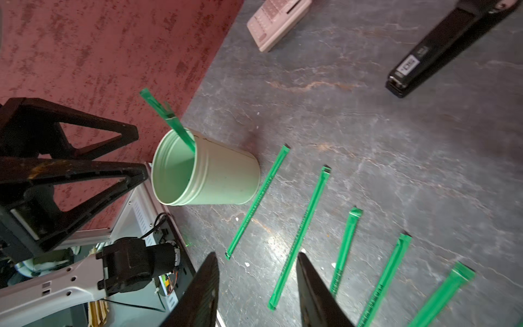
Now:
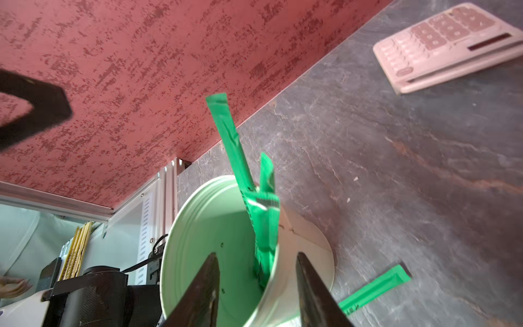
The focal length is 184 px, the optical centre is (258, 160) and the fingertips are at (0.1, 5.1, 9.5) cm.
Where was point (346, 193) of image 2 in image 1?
[255, 124]
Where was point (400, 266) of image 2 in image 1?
[285, 146]
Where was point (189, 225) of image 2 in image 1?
[162, 170]
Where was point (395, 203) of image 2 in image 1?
[278, 116]
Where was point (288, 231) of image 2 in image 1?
[203, 139]
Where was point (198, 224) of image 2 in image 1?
[168, 170]
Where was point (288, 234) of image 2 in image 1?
[203, 141]
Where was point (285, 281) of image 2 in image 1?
[205, 158]
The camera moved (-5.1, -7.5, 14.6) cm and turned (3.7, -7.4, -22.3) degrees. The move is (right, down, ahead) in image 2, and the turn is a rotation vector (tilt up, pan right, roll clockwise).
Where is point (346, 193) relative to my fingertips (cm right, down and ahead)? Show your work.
Same point in image 1: (255, 124)
Lens distortion: small
With the camera's turn undone = (255, 124) rotated by (-3.7, 7.4, 22.3) degrees = (290, 142)
Disparity in x = 290 − 346 = -56 px
Pixels from centre = 290 − 258 = 32 px
Depth = (focal length × move right − pixels from centre × move ahead) / disparity = (184 × (-5.1) − 32 × 14.6) / (-56) = (-938.4 − 467.2) / (-56) = -1405.6 / (-56) = 25.1 cm
Right of the camera ≈ 12.0 cm
Down from the camera ≈ 4.3 cm
From the fingertips = (right, down, depth) − fingertips = (12.0, 4.3, 25.1) − (0.1, 5.1, 9.5) = (11.9, -0.8, 15.6) cm
Between the fingers? no
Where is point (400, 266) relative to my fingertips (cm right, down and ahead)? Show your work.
Same point in image 1: (285, 146)
Lens distortion: small, but non-square pixels can throw off triangulation
Estimated depth ≈ 18.4 cm
Right of the camera ≈ 14.3 cm
Down from the camera ≈ 10.0 cm
From the fingertips = (right, down, depth) − fingertips = (14.3, 10.0, 18.4) − (0.1, 5.1, 9.5) = (14.2, 4.9, 8.9) cm
Between the fingers? no
